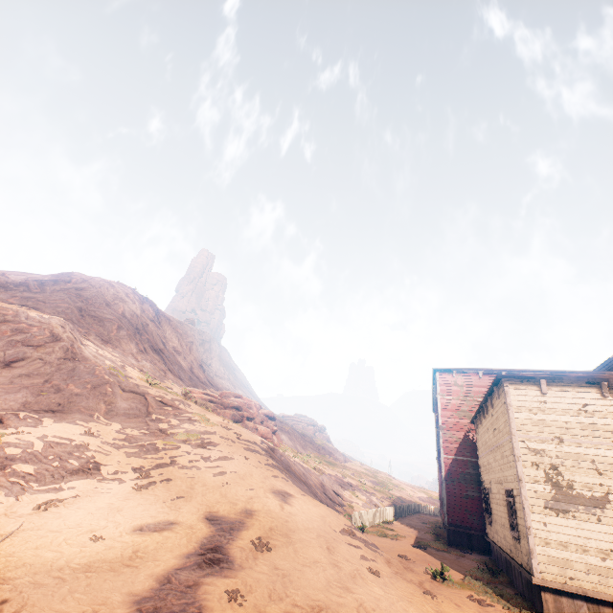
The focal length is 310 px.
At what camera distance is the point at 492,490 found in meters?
15.1

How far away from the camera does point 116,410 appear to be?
18.3m

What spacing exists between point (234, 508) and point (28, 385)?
15137 mm

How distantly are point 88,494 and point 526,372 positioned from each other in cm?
2574

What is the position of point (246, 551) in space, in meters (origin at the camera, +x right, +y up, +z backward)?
(-1.70, -6.95, -8.70)

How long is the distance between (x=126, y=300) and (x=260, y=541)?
40819 millimetres

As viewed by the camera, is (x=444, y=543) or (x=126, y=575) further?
(x=444, y=543)

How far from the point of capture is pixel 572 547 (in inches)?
364

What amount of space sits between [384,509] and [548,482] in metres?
18.9

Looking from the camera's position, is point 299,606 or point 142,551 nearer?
point 299,606

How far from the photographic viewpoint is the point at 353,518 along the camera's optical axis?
1884 cm

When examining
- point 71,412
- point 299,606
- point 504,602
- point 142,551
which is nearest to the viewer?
point 299,606

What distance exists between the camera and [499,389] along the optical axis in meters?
12.7

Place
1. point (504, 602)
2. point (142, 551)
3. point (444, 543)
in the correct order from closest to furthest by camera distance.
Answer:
point (142, 551), point (504, 602), point (444, 543)

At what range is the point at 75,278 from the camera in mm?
37844

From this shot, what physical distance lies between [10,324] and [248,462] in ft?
61.5

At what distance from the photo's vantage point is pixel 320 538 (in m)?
10.5

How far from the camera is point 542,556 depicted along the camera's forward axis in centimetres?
938

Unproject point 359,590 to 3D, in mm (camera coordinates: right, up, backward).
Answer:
(1375, -7347, -7930)

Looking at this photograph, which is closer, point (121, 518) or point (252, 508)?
point (121, 518)

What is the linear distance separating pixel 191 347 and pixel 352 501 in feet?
143

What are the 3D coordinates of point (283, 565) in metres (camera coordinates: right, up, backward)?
(-0.63, -7.01, -8.29)

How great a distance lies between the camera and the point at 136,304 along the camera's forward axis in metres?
43.6
